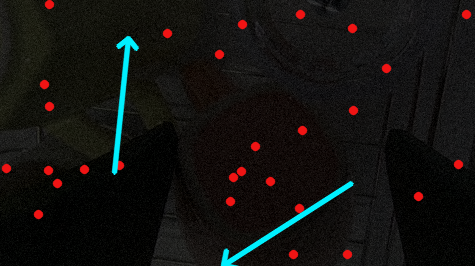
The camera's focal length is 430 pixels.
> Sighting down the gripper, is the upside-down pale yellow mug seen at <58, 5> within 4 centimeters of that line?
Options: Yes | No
No
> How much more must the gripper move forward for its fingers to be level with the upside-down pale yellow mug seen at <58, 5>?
0.9 centimeters
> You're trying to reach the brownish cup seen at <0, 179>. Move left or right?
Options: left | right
left
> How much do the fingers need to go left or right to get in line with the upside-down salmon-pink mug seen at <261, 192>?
left: 0.5 centimeters
